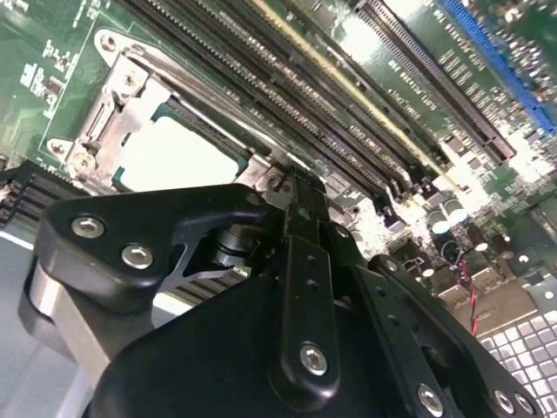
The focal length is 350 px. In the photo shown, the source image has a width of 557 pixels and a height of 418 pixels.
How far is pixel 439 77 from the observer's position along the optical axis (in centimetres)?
12.1

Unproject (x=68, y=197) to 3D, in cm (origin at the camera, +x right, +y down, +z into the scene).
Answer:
(-10.4, -0.5, 17.0)

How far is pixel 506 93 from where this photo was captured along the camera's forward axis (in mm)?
134

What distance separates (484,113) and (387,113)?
4.0 cm

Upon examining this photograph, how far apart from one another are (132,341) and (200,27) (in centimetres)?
10.5

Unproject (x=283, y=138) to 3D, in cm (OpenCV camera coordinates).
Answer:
(0.3, -2.9, 14.8)

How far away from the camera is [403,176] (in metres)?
0.15

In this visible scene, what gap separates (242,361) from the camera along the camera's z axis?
0.215 ft

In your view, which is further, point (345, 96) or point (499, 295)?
point (499, 295)

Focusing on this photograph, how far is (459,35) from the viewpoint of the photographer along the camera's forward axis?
12.2 cm

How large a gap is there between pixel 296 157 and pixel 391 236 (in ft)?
0.23

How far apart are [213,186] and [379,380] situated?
0.229ft

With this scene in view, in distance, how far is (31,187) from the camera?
0.540ft

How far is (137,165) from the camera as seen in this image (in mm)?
150

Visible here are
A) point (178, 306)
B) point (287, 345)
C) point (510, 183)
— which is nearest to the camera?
point (287, 345)

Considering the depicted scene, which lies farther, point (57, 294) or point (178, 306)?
point (178, 306)

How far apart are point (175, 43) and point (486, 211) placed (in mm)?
161

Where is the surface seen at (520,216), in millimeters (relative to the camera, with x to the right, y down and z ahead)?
(123, 5, 173)

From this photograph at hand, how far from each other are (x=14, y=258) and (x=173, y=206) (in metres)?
0.14

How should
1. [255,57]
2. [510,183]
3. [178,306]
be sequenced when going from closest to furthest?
[255,57], [510,183], [178,306]

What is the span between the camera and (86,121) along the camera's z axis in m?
0.14

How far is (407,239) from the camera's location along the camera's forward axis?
0.18 metres

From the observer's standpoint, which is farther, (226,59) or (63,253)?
(226,59)
